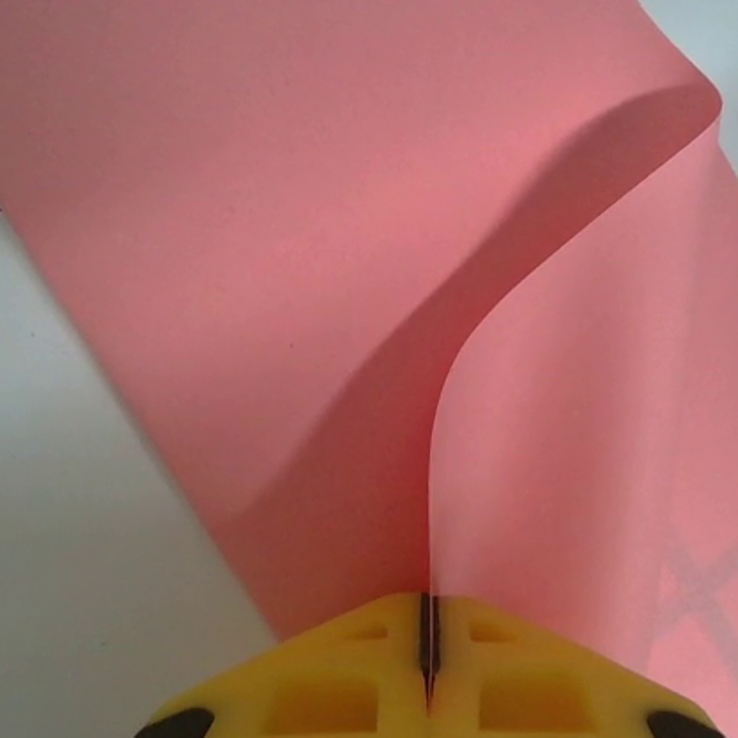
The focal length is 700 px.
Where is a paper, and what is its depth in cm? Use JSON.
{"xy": [397, 232], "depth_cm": 10.1}
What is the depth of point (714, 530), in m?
0.110
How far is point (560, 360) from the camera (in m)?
0.103
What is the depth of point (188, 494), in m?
0.092
